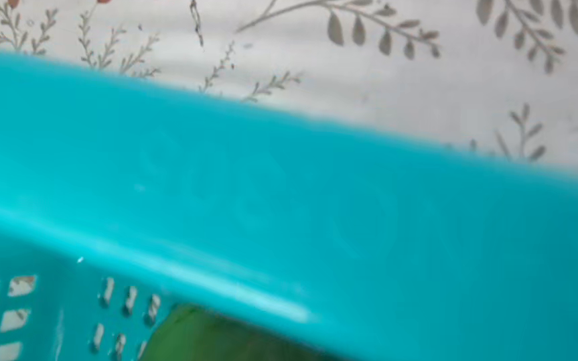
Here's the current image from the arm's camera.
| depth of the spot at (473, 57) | 134 millimeters. |
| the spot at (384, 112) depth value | 138 millimeters. |
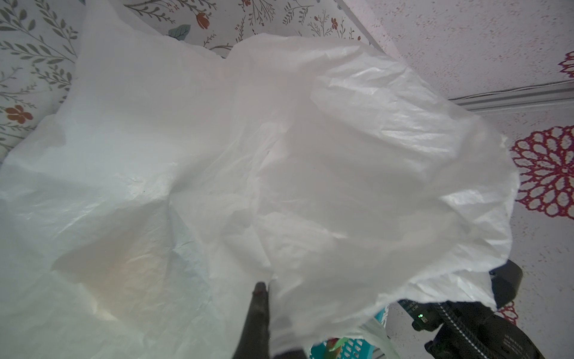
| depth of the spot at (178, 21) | 231 millimeters. |
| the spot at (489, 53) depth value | 459 millimeters. |
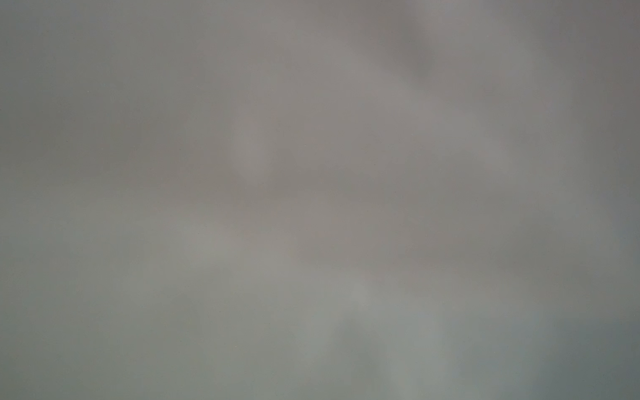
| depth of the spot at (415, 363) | 58 millimeters. |
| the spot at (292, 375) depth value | 58 millimeters. |
